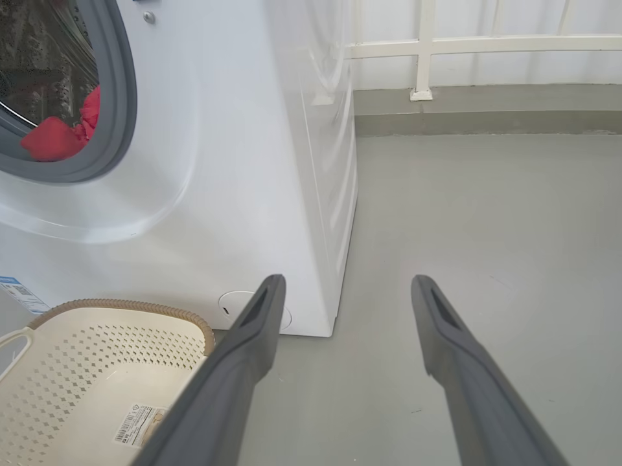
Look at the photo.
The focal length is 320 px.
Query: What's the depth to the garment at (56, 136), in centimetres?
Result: Around 39.2cm.
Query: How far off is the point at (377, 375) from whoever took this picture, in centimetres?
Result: That's 44.8cm.
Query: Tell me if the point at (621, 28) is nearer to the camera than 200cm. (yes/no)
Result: yes
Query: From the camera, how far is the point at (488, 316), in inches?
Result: Close to 19.3in.
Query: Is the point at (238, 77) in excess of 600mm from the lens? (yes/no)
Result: no
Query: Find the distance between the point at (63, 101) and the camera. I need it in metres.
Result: Looks like 0.616m.
